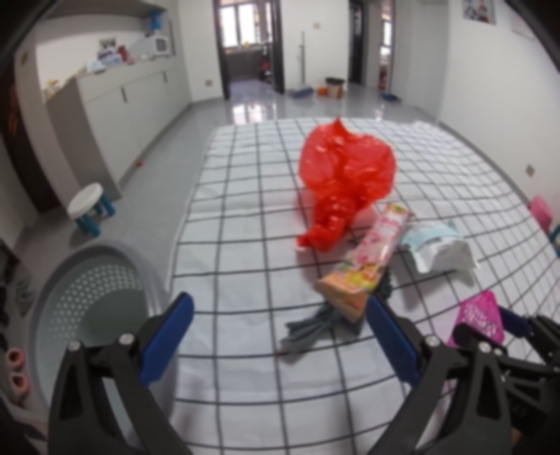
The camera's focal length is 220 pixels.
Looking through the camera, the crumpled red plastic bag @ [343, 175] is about 20.3 cm away.
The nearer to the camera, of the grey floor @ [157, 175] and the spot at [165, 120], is the grey floor @ [157, 175].
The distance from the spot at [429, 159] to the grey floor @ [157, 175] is 143.7 cm.
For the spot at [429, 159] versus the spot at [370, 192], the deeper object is the spot at [429, 159].
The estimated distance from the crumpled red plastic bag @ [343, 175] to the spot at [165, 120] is 216.8 cm.
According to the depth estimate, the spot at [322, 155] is 21.0 cm from the camera.
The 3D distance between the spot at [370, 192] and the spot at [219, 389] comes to 22.3 cm.
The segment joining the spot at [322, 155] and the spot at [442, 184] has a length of 24.9 cm.
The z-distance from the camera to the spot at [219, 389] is 12.6 cm.
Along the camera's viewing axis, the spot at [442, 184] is 28.7 cm out.
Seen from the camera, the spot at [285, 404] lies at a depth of 11.8 cm.
